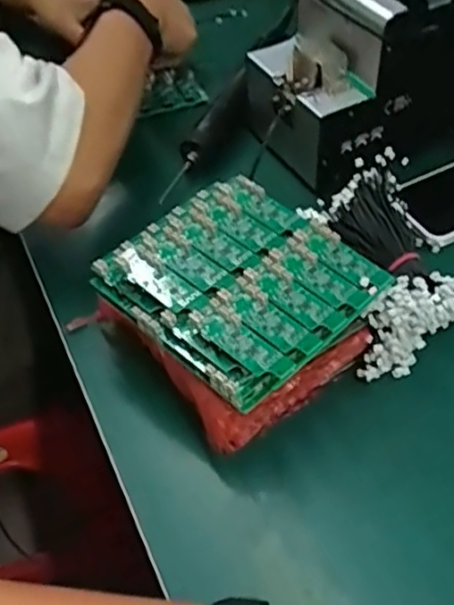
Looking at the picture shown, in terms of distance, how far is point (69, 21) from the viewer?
32.42 inches

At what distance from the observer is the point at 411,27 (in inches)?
20.60

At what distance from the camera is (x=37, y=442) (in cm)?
82.6

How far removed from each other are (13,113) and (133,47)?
6.82 inches

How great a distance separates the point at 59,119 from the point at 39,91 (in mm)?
21

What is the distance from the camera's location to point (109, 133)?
20.28 inches

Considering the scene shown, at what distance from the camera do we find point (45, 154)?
18.76 inches

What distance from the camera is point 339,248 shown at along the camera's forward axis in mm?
436

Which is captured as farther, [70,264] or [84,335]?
[70,264]

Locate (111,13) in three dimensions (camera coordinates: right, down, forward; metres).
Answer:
(-0.100, -0.251, 0.592)

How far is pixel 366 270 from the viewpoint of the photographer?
16.71 inches

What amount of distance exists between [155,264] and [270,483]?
165 mm

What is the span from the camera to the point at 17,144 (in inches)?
18.20

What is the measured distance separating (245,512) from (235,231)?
0.193m

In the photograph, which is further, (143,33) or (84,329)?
(143,33)

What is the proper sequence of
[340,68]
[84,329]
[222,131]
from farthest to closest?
[222,131]
[340,68]
[84,329]

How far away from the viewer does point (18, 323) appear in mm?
680

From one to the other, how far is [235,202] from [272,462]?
0.185 meters

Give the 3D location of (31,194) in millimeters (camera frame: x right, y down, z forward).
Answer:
(-142, -78, 484)

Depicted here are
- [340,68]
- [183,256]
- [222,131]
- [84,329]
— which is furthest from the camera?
[222,131]

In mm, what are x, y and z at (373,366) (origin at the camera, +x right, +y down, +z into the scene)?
(103, 46, 451)

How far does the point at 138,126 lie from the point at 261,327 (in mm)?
356
